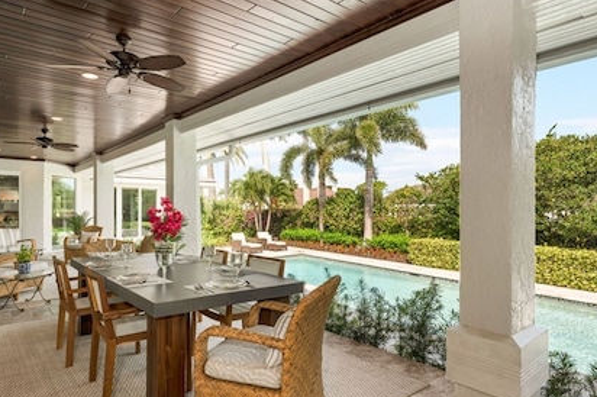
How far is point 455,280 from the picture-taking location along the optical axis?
7.94 m

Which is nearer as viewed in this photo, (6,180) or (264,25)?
(264,25)

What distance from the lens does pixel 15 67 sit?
3.76 meters

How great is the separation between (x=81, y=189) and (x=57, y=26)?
10.4 m

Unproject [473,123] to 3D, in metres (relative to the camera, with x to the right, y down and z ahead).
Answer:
(1.09, -0.46, 2.46)

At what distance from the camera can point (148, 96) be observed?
4.87 metres

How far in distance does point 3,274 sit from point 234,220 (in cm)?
1137

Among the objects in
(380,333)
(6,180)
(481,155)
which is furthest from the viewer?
(6,180)

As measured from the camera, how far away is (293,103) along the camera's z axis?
4.79 meters

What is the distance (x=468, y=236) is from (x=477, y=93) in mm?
900

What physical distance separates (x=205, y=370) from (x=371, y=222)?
1157 cm

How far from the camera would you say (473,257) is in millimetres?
2432

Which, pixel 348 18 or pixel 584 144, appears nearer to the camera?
pixel 348 18

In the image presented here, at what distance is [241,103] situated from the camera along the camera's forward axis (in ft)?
15.3

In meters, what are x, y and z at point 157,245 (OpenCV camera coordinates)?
(-1.21, 0.40, 3.08)

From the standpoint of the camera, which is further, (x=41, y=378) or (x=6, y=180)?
(x=6, y=180)

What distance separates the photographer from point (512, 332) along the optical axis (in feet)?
7.49

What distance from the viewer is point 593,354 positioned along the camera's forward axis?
430cm

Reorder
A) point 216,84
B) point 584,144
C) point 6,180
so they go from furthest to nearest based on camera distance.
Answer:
point 6,180 → point 584,144 → point 216,84

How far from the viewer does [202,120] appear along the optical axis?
5.34 metres

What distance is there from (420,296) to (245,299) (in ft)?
6.39

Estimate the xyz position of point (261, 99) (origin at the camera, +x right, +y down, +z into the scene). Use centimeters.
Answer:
(-45, -115, 438)

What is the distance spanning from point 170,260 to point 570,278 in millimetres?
7510
